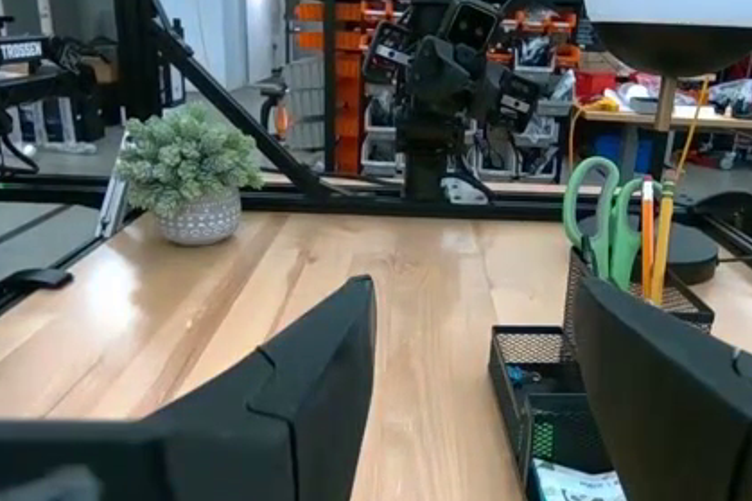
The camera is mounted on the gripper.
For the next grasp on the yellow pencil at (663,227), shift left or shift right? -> Right, as far as I can tell.
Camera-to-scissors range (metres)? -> Depth: 0.401 metres.
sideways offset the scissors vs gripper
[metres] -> Just about 0.124 metres to the right.
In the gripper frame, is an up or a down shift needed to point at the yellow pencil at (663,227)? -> Go down.
